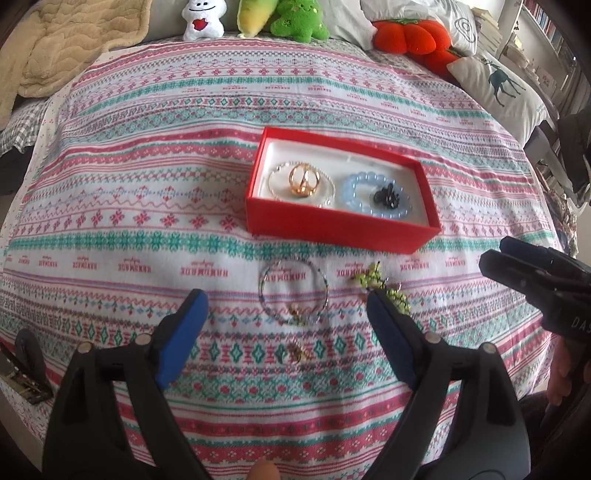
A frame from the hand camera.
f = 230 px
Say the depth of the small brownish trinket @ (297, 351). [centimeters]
16.7 cm
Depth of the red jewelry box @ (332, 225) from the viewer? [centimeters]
18.5 cm
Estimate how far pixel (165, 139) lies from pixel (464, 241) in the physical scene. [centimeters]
41.0 cm
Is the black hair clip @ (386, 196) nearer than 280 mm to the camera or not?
yep
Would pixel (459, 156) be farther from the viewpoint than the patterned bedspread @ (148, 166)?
yep
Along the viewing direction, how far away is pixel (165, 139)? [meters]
0.239 m
